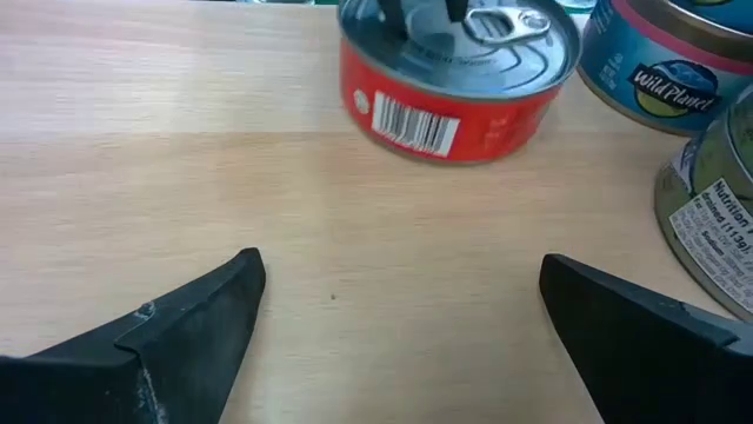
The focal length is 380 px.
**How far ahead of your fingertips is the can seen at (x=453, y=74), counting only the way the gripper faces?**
Roughly 2.9 centimetres.

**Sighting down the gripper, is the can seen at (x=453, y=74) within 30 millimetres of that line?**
No.

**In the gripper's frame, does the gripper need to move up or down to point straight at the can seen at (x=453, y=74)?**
Up.

